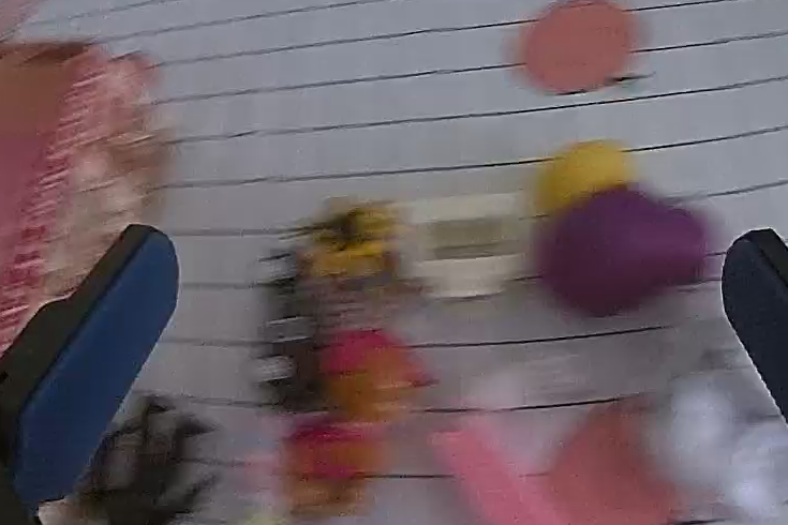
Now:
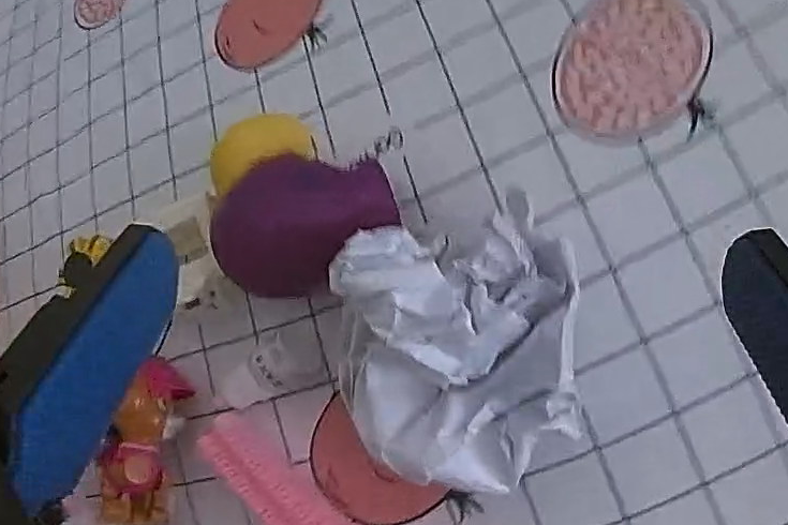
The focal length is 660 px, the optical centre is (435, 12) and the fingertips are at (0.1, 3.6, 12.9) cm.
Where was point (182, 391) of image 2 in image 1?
[424, 382]
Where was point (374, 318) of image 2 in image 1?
[721, 346]
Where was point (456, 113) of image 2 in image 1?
[748, 192]
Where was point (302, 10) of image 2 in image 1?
[614, 56]
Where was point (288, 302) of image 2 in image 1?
[576, 319]
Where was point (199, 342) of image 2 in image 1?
[463, 336]
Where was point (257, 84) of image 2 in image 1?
[562, 108]
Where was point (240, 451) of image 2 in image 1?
[489, 453]
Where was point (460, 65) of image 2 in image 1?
[753, 153]
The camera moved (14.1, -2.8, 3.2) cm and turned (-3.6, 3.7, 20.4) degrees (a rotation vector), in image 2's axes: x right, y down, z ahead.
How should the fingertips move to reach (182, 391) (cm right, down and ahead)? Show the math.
Same point in image 1: (424, 382)
Lens distortion: too large to triangulate
Depth by eye: about 24.6 cm
Right of the camera: about -11.4 cm
Down from the camera: about 17.1 cm
Offset = (right, down, depth) - fingertips = (-11.4, 17.1, 24.6) - (0.1, 3.6, 12.9) = (-11.5, 13.5, 11.7) cm
Between the fingers? no
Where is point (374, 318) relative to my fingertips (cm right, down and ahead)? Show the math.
Same point in image 1: (721, 346)
Lens distortion: too large to triangulate
Depth by eye: about 18.6 cm
Right of the camera: about -1.9 cm
Down from the camera: about 9.4 cm
Offset = (right, down, depth) - fingertips = (-1.9, 9.4, 18.6) - (0.1, 3.6, 12.9) = (-2.0, 5.8, 5.7) cm
Between the fingers? no
